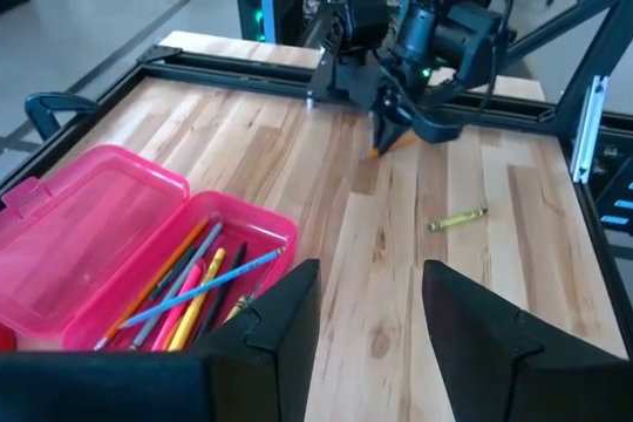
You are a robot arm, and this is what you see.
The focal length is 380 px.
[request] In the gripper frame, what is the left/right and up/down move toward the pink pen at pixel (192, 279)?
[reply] Left 169 millimetres and down 146 millimetres.
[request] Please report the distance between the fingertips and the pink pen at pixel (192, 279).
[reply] Approximately 339 millimetres.
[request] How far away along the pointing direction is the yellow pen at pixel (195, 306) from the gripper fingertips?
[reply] Approximately 227 millimetres.
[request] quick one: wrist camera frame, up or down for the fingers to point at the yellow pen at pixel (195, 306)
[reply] Down.
